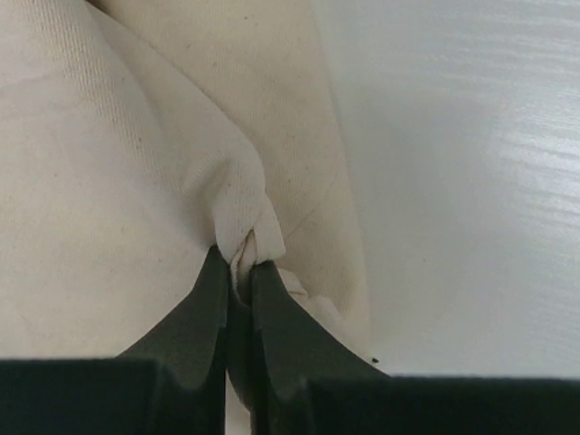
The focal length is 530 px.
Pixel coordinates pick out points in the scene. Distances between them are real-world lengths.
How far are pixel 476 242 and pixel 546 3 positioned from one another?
74 mm

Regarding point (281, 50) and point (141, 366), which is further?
point (281, 50)

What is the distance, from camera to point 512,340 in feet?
0.608

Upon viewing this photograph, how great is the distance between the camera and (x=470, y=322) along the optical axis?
0.615ft

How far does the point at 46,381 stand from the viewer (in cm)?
3.3

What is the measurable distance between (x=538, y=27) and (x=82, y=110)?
14.7 centimetres

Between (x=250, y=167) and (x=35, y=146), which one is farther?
(x=35, y=146)

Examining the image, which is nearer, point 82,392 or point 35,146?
point 82,392

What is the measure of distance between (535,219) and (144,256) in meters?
0.136

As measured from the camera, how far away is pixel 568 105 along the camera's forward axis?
15.7 centimetres

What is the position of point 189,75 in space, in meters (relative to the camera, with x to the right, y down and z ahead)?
(-0.035, -0.049, 0.179)

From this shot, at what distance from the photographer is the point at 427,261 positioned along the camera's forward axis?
7.29 inches

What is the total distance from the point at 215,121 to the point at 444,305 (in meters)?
0.101

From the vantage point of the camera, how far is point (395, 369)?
0.665 ft

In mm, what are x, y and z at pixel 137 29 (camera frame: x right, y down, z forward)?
(-53, -66, 179)

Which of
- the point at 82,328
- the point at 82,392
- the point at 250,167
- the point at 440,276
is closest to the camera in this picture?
the point at 82,392

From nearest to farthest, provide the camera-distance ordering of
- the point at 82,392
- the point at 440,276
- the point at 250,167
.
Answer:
the point at 82,392
the point at 250,167
the point at 440,276

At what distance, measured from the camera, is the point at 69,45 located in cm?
17.3

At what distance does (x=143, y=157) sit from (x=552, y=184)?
0.422 feet

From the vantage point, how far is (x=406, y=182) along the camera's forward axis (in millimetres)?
178

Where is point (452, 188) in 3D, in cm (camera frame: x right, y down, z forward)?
(5.2, -1.0, 17.5)

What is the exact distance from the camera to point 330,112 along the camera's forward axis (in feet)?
0.582

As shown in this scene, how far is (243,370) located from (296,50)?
107 mm
